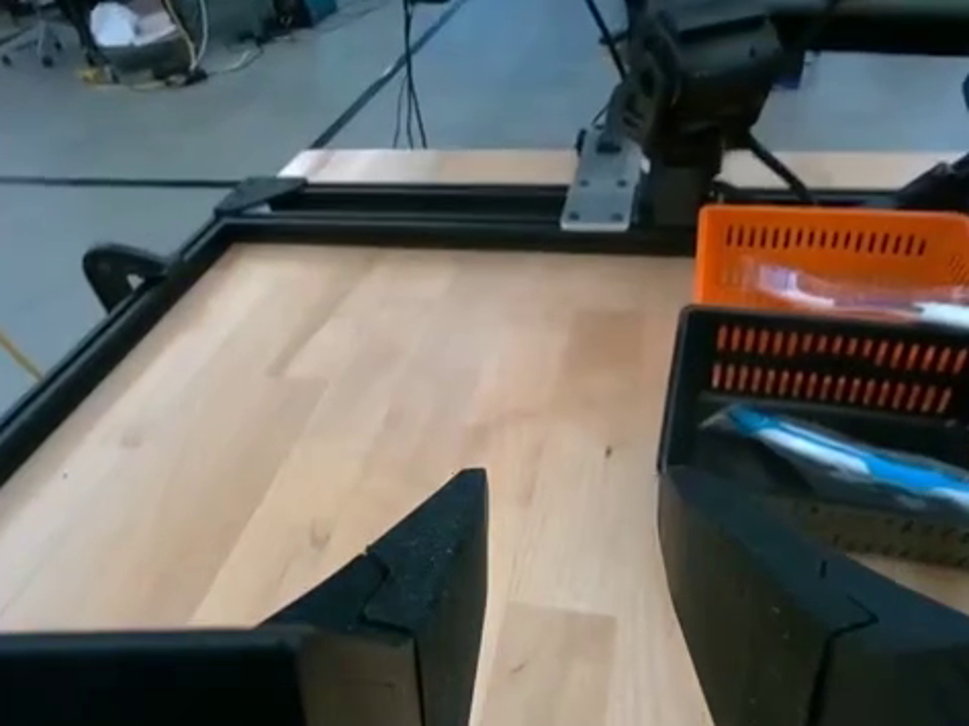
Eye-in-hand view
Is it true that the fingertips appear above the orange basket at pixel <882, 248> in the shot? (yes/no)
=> No.
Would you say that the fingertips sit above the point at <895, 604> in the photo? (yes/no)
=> Yes.
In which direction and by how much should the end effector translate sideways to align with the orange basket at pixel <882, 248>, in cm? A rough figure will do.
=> 22 centimetres right, roughly.
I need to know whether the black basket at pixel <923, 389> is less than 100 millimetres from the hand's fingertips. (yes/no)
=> No.
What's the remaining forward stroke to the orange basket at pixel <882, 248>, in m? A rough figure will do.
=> 0.31 metres along the approach axis.
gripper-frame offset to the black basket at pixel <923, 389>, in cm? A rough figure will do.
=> Shift 19 centimetres right, 6 centimetres down and 21 centimetres forward.
